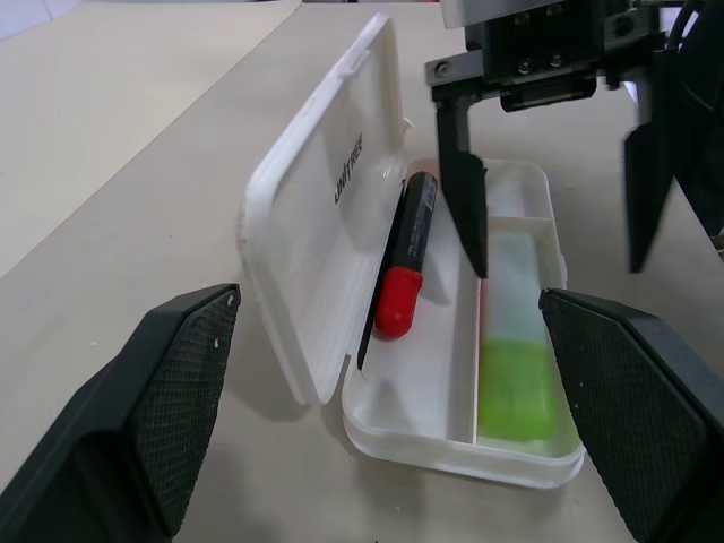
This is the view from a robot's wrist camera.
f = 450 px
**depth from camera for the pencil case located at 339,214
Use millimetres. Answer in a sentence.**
In camera coordinates, the pencil case located at 339,214 has a depth of 181 millimetres.

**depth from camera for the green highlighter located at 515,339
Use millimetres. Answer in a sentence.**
In camera coordinates, the green highlighter located at 515,339 has a depth of 183 millimetres.

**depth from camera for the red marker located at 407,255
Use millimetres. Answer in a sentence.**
In camera coordinates, the red marker located at 407,255 has a depth of 207 millimetres.

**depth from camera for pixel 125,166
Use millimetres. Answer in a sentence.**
In camera coordinates, pixel 125,166 has a depth of 327 millimetres.

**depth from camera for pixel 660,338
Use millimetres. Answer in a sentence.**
In camera coordinates, pixel 660,338 has a depth of 69 millimetres.

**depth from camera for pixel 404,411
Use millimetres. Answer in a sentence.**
In camera coordinates, pixel 404,411 has a depth of 167 millimetres.

